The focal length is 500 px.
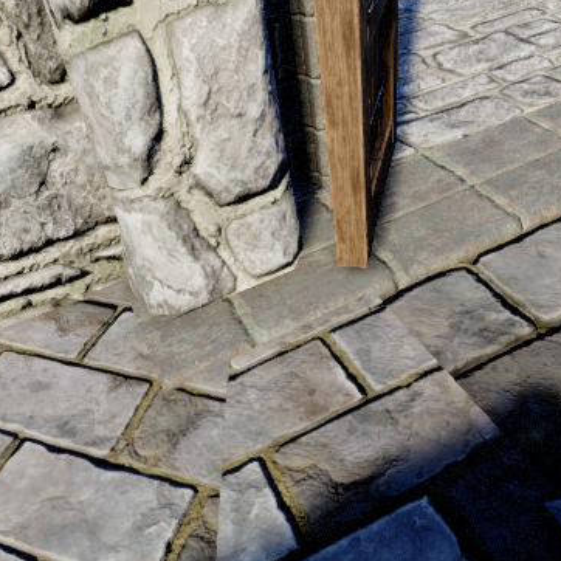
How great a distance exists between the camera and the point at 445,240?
1750 mm

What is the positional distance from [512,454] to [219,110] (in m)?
1.19

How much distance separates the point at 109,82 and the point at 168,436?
92 centimetres

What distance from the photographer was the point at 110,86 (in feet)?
4.28

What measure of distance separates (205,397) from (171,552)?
44 cm

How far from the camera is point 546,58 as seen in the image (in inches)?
109

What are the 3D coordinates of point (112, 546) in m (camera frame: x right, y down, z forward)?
(-0.40, 0.64, 1.13)

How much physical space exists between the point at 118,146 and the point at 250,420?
0.82 m

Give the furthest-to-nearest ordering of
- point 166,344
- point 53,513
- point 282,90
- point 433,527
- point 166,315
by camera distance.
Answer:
1. point 282,90
2. point 166,315
3. point 166,344
4. point 53,513
5. point 433,527

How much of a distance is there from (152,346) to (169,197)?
464 mm

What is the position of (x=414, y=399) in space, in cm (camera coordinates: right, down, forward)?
(37, 33, 133)

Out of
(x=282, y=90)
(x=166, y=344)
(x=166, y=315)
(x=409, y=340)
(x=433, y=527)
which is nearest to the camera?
(x=433, y=527)

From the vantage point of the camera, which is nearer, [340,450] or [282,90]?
[340,450]

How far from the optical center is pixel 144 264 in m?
1.65

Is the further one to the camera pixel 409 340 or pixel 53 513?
pixel 409 340

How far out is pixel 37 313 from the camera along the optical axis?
1837 mm

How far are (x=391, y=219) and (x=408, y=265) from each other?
0.28 m

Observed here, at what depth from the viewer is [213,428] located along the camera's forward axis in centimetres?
136

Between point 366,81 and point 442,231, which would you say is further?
point 442,231

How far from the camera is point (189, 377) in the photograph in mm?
1501

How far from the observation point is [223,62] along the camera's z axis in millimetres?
1363

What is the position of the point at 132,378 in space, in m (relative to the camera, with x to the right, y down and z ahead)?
(-0.46, 0.31, 1.54)

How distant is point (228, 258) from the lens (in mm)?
1671
